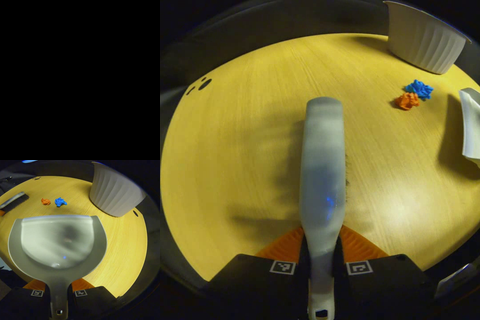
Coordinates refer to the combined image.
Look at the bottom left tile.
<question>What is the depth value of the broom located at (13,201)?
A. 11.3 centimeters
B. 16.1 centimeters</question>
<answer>B. 16.1 centimeters</answer>
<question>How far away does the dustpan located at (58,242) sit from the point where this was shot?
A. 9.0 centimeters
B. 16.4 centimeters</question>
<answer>B. 16.4 centimeters</answer>
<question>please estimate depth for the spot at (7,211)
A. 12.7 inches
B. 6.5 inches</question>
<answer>B. 6.5 inches</answer>
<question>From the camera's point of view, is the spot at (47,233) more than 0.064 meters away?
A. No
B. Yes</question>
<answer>B. Yes</answer>
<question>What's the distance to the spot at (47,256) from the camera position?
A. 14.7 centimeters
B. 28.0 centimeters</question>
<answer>A. 14.7 centimeters</answer>
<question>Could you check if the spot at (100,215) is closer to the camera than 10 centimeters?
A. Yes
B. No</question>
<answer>B. No</answer>
